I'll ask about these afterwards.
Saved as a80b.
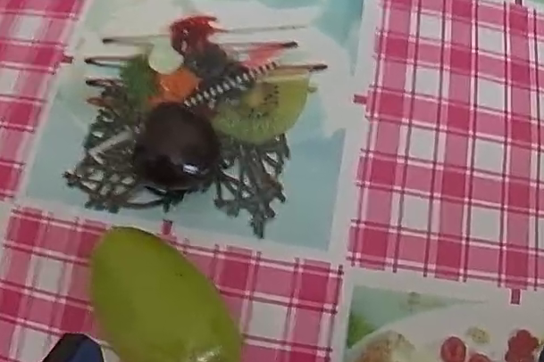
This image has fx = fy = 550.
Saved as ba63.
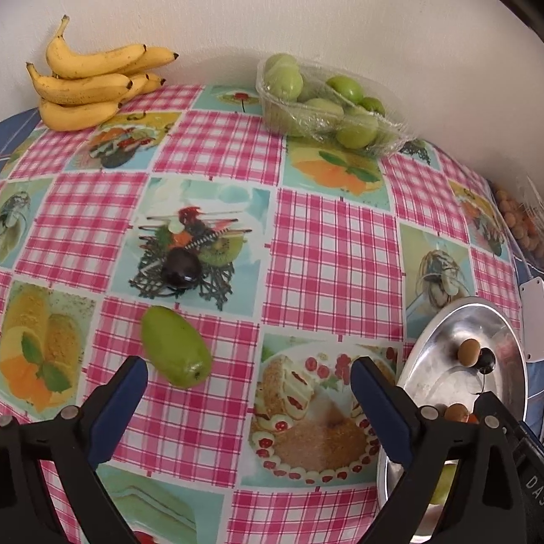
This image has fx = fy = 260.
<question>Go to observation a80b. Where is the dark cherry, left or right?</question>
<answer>Left.</answer>
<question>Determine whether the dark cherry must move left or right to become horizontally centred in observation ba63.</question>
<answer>Right.</answer>
